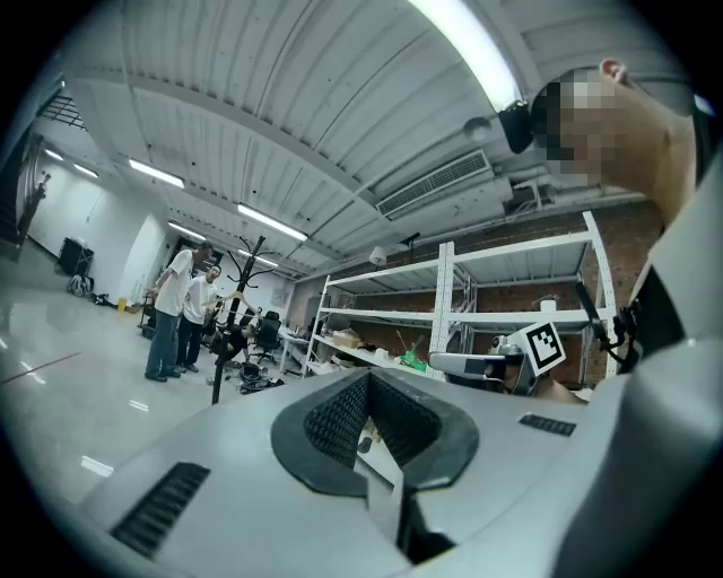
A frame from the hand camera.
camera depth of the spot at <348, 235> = 124.8 inches
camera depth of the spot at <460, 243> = 72.7 inches
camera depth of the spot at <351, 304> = 121.5 inches
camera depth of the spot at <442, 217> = 67.4 inches
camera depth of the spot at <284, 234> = 127.6 inches
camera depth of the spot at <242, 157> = 64.5 inches
